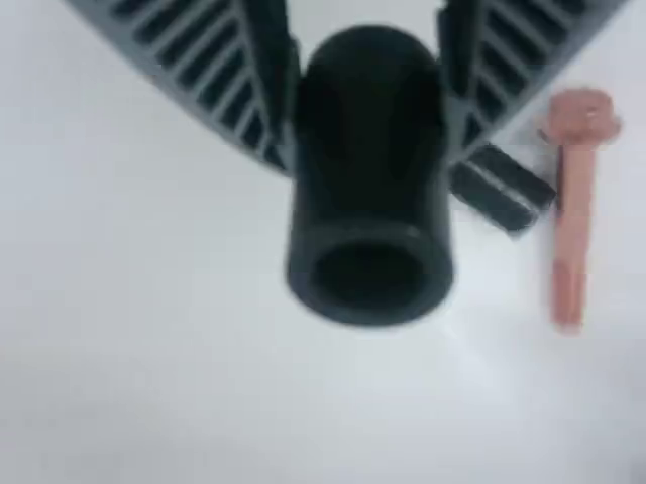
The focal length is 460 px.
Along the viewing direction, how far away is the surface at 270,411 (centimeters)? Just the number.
24.0
